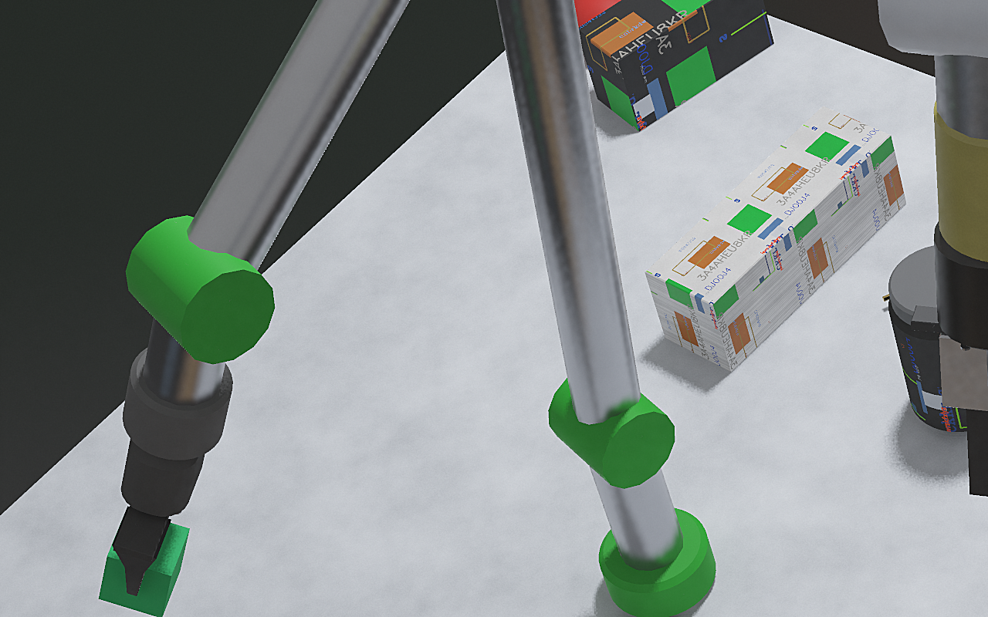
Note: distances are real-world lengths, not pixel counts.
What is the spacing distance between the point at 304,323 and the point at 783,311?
1.225 ft

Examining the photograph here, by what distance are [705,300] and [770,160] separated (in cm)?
14.1

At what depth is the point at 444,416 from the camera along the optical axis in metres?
2.28

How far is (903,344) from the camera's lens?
2102 millimetres

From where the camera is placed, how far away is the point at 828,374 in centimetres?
221.3

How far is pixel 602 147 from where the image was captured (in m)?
2.44

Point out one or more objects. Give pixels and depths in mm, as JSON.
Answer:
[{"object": "box", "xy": [776, 237], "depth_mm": 2221}]

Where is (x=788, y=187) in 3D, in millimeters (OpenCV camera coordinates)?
(210, -87, 2255)

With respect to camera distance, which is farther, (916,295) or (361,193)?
(361,193)

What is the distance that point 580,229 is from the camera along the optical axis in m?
1.88

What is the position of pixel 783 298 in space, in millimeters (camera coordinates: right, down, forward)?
(206, -7, 2249)

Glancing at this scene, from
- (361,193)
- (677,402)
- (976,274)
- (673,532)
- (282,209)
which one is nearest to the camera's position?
(976,274)

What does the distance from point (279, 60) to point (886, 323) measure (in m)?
1.51

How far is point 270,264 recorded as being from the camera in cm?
337.5

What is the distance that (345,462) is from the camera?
7.457 feet

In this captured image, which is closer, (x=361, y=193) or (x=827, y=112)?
(x=827, y=112)

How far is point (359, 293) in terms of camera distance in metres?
2.40

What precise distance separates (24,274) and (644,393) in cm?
137.3
